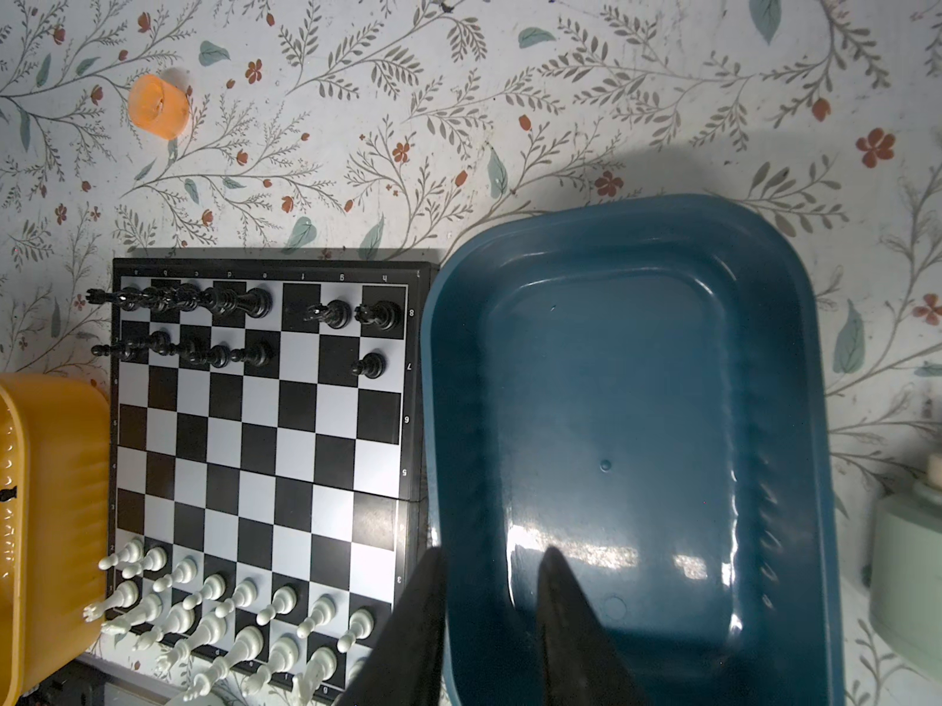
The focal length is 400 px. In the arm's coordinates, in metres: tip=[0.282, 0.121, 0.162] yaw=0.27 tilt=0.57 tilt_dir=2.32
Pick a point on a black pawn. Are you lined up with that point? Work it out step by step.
Black pawn: pixel (370, 366)
Going straight down, the gripper lands at: (559, 440)
Gap right in the picture ≈ -0.112 m
Gap up in the picture ≈ 0.042 m
Picture right, in the arm's axes = (cos(yaw), sin(yaw)) = (cos(0.27), sin(0.27)) = (0.964, 0.267)
Picture up, in the arm's axes = (-sin(yaw), cos(yaw)) = (-0.267, 0.964)
Move = gap right × picture right + gap up × picture up = -0.112 × (0.964, 0.267) + 0.042 × (-0.267, 0.964) = (-0.119, 0.011) m
New position = tip + move = (0.282, 0.121) + (-0.119, 0.011) = (0.163, 0.132) m
Distance to move = √((-0.119)² + 0.011²) = 0.120 m
Lined up (within 0.02 m)? 0.120 ≥ 0.02, so no
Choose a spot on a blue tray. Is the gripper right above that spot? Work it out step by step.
Blue tray: pixel (625, 386)
Going straight down, the gripper lands at: (559, 440)
Gap right in the picture ≈ 0.039 m
Gap up in the picture ≈ 0.031 m
Picture right, in the arm's axes = (cos(yaw), sin(yaw)) = (cos(0.27), sin(0.27)) = (0.964, 0.267)
Picture up, in the arm's axes = (-sin(yaw), cos(yaw)) = (-0.267, 0.964)
Move = gap right × picture right + gap up × picture up = 0.039 × (0.964, 0.267) + 0.031 × (-0.267, 0.964) = (0.029, 0.040) m
New position = tip + move = (0.282, 0.121) + (0.029, 0.040) = (0.311, 0.161) m
Distance to move = √(0.029² + 0.040²) = 0.049 m
Lined up (within 0.02 m)? 0.049 ≥ 0.02, so no
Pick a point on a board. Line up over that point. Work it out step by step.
Board: pixel (268, 476)
Going straight down, the gripper lands at: (559, 440)
Gap right in the picture ≈ -0.203 m
Gap up in the picture ≈ -0.031 m
Picture right, in the arm's axes = (cos(yaw), sin(yaw)) = (cos(0.27), sin(0.27)) = (0.964, 0.267)
Picture up, in the arm's axes = (-sin(yaw), cos(yaw)) = (-0.267, 0.964)
Move = gap right × picture right + gap up × picture up = -0.203 × (0.964, 0.267) + (-0.031) × (-0.267, 0.964) = (-0.187, -0.084) m
New position = tip + move = (0.282, 0.121) + (-0.187, -0.084) = (0.095, 0.037) m
Distance to move = √((-0.187)² + (-0.084)²) = 0.205 m
Lined up to begin with (within 0.02 m)? 0.205 ≥ 0.02, so no
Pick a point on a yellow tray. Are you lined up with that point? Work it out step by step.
Yellow tray: pixel (28, 425)
Going straight down, the gripper lands at: (559, 440)
Gap right in the picture ≈ -0.369 m
Gap up in the picture ≈ 0.004 m
Picture right, in the arm's axes = (cos(yaw), sin(yaw)) = (cos(0.27), sin(0.27)) = (0.964, 0.267)
Picture up, in the arm's axes = (-sin(yaw), cos(yaw)) = (-0.267, 0.964)
Move = gap right × picture right + gap up × picture up = -0.369 × (0.964, 0.267) + 0.004 × (-0.267, 0.964) = (-0.357, -0.095) m
New position = tip + move = (0.282, 0.121) + (-0.357, -0.095) = (-0.075, 0.026) m
Distance to move = √((-0.357)² + (-0.095)²) = 0.369 m
Lined up (within 0.02 m)? 0.369 ≥ 0.02, so no
